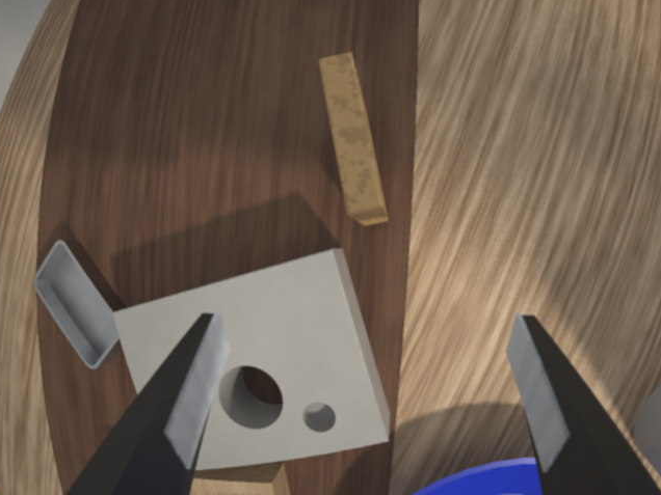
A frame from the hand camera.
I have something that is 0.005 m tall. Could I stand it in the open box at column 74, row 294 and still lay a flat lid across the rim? yes
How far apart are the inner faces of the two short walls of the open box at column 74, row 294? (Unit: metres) 0.061
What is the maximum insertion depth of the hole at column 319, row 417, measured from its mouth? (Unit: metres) 0.007
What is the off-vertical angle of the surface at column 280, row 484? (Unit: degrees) 0
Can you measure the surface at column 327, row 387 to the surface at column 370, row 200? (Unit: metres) 0.078
